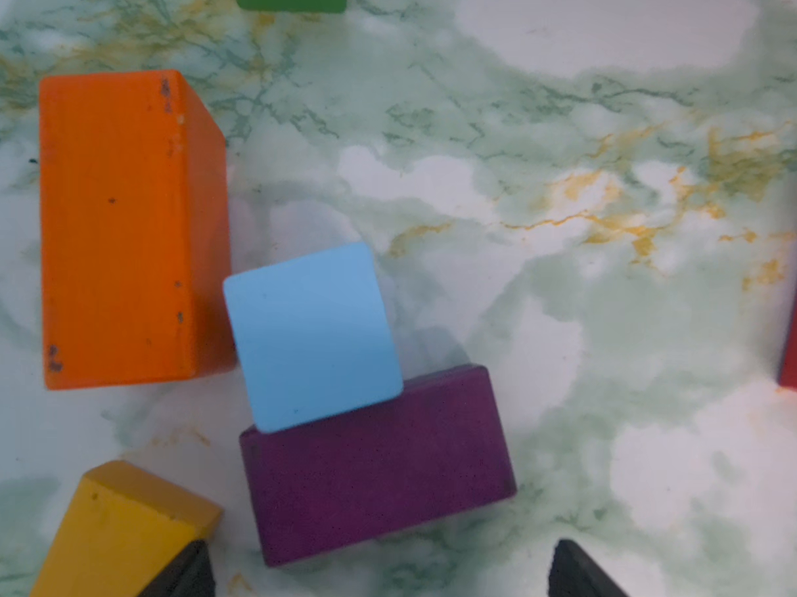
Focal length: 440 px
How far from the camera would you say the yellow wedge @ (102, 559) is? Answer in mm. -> Approximately 97 mm.
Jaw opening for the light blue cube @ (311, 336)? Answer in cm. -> Approximately 3.0 cm.
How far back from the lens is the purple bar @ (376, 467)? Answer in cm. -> Approximately 10.2 cm.
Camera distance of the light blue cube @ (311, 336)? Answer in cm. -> Roughly 8.9 cm.
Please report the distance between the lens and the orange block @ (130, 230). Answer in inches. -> Roughly 3.4 in.
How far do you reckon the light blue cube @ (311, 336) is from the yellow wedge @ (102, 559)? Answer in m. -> Straight line: 0.067 m.
